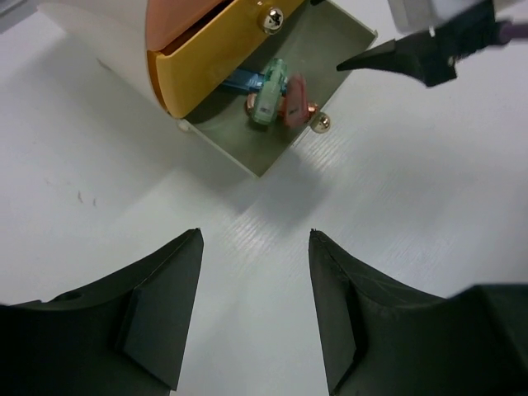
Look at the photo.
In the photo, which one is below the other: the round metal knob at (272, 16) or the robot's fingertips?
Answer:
The robot's fingertips
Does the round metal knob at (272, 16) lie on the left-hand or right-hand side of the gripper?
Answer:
Right
